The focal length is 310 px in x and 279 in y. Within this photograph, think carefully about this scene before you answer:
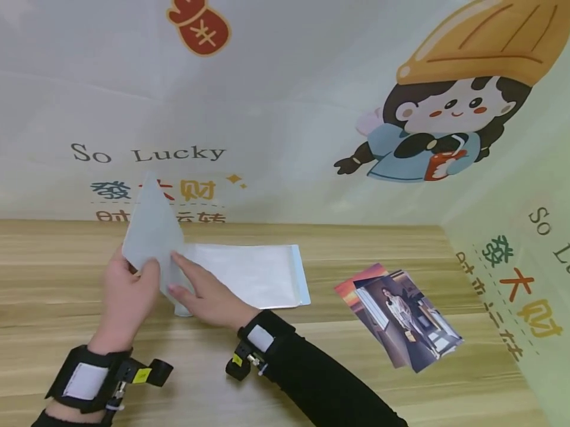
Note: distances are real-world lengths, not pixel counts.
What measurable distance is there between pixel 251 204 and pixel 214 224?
103 millimetres

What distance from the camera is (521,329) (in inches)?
20.72

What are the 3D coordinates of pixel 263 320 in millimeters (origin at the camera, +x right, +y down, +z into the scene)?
(-29, 158, 410)

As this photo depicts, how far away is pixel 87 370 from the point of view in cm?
30.6

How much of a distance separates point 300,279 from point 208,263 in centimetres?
17.5

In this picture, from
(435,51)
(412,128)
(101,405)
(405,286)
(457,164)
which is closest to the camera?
(101,405)

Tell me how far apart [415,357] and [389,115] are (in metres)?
0.45

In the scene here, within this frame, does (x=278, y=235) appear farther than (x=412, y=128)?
Yes

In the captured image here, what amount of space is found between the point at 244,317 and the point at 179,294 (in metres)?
0.10

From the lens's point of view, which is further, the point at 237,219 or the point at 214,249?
the point at 237,219

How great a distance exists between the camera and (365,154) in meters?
0.50

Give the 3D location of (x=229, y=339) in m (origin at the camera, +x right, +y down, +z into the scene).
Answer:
(-0.089, 0.228, 0.499)

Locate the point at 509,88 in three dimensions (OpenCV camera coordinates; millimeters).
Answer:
(317, -196, 424)

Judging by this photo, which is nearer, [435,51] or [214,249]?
[435,51]

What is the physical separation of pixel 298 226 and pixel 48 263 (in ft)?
1.66

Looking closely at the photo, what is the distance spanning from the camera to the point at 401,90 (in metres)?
0.41

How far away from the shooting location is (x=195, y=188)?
1.852ft

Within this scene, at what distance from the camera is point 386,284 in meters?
0.62

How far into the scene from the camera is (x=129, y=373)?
32.7 centimetres

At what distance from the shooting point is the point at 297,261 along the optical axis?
0.62 metres

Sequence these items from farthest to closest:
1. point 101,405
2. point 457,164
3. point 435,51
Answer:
point 457,164 → point 435,51 → point 101,405

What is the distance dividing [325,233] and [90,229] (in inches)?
19.15

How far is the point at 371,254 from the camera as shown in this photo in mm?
666
